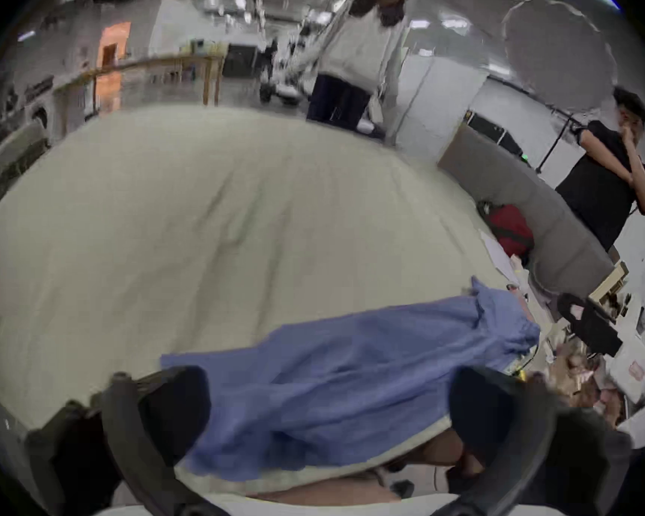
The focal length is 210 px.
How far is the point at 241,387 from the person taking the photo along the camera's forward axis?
5.91 inches

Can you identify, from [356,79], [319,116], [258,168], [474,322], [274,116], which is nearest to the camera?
[474,322]

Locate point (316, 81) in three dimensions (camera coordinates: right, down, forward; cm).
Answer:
(-4.6, -105.7, 99.1)

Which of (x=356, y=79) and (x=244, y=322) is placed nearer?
(x=244, y=322)

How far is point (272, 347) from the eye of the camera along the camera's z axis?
18.4 cm

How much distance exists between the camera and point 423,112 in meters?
2.39

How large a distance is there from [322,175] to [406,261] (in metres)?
0.26

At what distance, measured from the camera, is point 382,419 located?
161 millimetres

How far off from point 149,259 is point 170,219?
0.07 m

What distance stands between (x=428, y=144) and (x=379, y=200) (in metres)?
2.75

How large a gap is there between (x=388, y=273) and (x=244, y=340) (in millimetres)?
235

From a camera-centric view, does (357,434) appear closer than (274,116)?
Yes

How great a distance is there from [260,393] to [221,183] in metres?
0.33

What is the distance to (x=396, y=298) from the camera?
30.1 centimetres

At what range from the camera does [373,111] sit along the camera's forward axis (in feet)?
7.07

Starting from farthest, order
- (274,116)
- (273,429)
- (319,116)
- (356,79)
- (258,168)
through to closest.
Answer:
1. (319,116)
2. (356,79)
3. (274,116)
4. (258,168)
5. (273,429)

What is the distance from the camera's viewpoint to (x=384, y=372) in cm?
18.7

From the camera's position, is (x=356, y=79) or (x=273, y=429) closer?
(x=273, y=429)

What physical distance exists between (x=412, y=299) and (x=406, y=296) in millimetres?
11

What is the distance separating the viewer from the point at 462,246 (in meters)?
0.52

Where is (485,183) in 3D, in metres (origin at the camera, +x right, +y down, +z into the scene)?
(0.824, -0.387, 0.829)

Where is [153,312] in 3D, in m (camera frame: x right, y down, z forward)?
(-0.177, 0.055, 0.172)

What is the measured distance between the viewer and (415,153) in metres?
2.69
